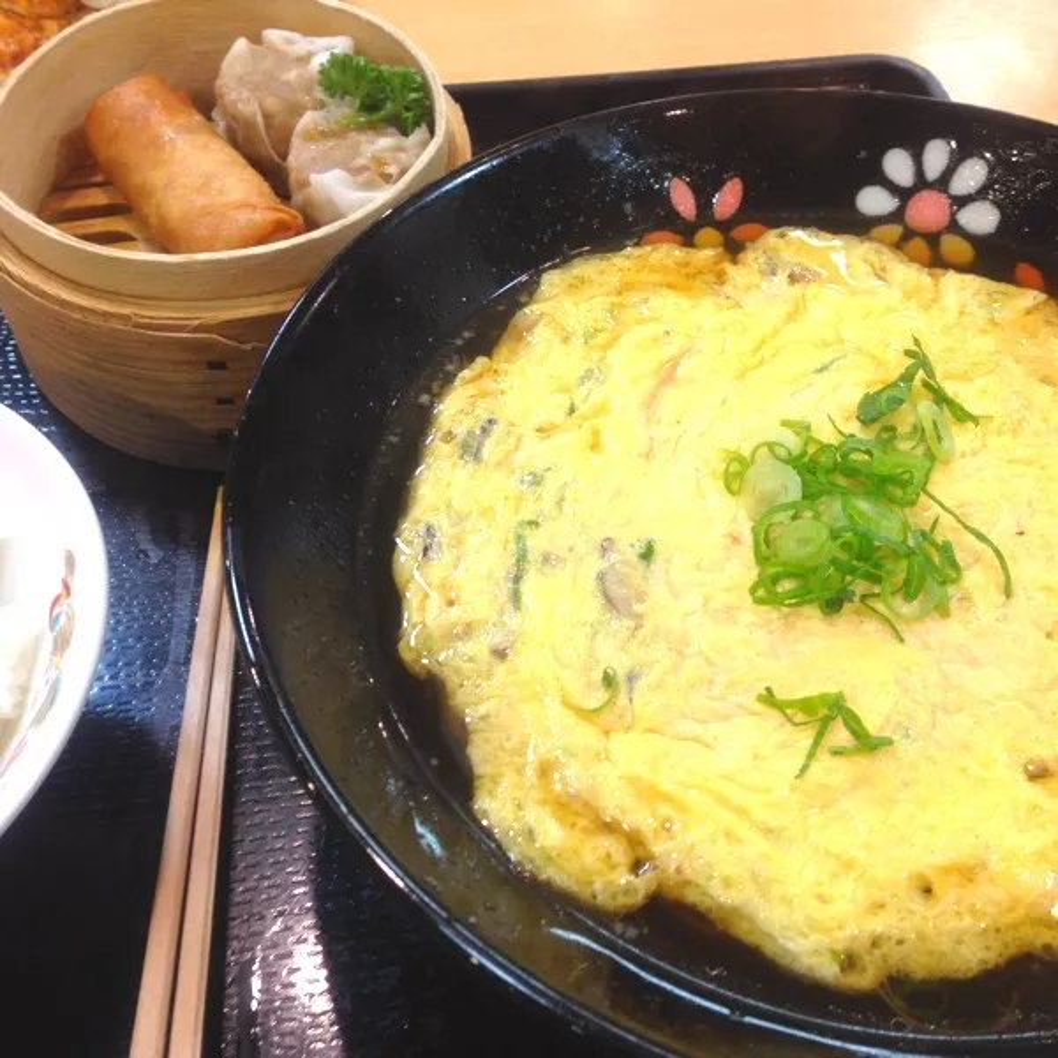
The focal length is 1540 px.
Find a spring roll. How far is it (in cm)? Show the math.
Pixel: (182, 171)
Endpoints: (97, 99), (270, 242)
Size in pixels = sqrt((270 - 97)^2 + (242 - 99)^2) = 224 px
Physical size ≈ 6.7 cm
Distance = focal length * physical size / size in pixels = 1540 * 6.7 / 224 = 46.1 cm
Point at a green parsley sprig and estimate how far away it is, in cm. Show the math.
Pixel: (376, 92)
Endpoints: (320, 67), (429, 113)
Size in pixels = sqrt((429 - 320)^2 + (113 - 67)^2) = 118 px
Physical size ≈ 3.7 cm
Distance = focal length * physical size / size in pixels = 1540 * 3.7 / 118 = 48.3 cm
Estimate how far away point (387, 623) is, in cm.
39.0
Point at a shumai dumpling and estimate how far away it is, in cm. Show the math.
Pixel: (270, 96)
Endpoints: (245, 157), (295, 34)
Size in pixels = sqrt((295 - 245)^2 + (157 - 34)^2) = 133 px
Physical size ≈ 4.2 cm
Distance = focal length * physical size / size in pixels = 1540 * 4.2 / 133 = 48.6 cm
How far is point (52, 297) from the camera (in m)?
0.428
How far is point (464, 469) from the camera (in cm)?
41.7
